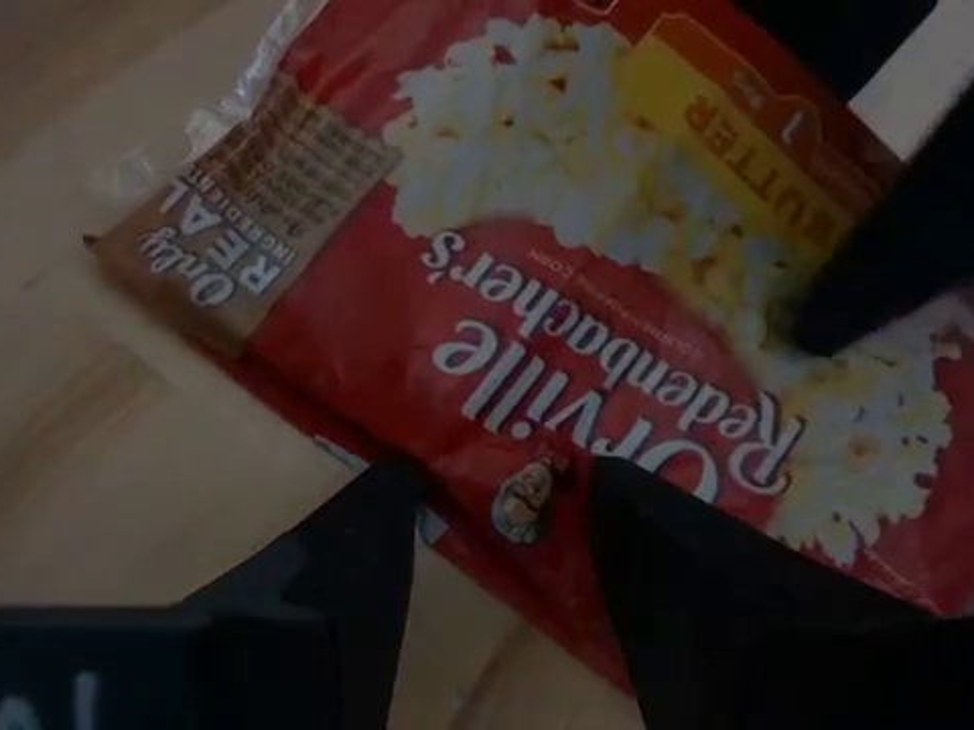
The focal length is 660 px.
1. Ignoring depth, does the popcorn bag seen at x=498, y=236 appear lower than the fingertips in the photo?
No
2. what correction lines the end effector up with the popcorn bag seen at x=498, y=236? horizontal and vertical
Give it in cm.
Left 0.2 cm, up 3.9 cm
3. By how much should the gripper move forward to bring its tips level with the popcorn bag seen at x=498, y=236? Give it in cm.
About 1.1 cm
